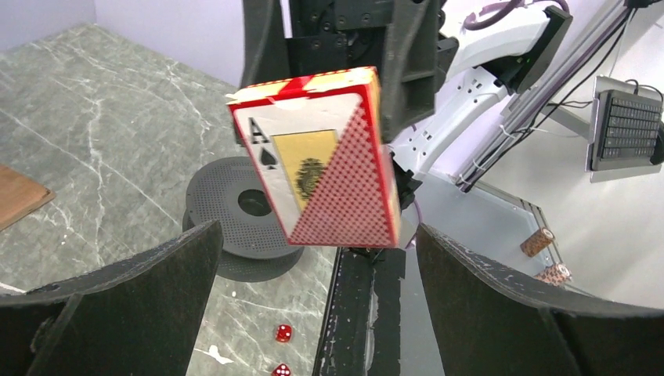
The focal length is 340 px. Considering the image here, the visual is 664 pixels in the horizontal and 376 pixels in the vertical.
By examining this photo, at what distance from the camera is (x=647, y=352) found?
44mm

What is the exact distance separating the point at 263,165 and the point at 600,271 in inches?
54.90

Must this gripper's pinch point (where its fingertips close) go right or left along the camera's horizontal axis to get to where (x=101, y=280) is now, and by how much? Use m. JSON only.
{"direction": "left", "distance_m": 0.049}

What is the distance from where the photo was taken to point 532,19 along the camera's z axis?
40.6 centimetres

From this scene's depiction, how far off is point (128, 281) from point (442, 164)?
907 millimetres

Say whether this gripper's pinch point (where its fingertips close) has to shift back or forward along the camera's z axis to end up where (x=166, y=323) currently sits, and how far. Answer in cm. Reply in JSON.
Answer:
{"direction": "back", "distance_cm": 4.9}

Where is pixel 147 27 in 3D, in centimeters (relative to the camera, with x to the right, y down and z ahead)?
(-43.5, -38.7, 79.3)

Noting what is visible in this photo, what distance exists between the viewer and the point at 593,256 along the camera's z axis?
1109 millimetres

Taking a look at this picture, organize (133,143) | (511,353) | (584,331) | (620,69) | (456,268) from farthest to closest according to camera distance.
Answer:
(620,69) → (133,143) → (456,268) → (511,353) → (584,331)

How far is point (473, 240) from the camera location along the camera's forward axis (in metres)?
0.768

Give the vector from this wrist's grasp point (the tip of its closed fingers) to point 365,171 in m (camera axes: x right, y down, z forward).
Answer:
(0.021, -0.026, 0.004)

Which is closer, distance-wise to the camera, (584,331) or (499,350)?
(584,331)

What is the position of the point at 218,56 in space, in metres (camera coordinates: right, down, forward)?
(-0.271, -0.323, 0.811)

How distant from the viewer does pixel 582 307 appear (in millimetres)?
60

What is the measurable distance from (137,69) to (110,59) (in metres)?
0.055

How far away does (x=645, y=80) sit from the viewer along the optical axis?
743 mm

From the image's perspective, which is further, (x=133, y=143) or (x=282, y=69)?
(x=133, y=143)

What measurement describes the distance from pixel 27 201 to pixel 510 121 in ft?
2.993

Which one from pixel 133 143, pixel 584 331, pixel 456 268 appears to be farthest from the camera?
pixel 133 143

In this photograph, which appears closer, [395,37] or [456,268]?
[456,268]

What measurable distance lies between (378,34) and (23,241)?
19.16 inches

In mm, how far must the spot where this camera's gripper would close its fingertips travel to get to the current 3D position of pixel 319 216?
30

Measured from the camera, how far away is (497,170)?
970 millimetres

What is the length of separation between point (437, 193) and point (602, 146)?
34.1 cm

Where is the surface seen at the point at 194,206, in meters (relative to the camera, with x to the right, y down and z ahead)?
(-0.188, 0.022, 0.465)

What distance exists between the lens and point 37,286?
0.389 metres

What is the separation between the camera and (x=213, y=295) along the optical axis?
1.506 feet
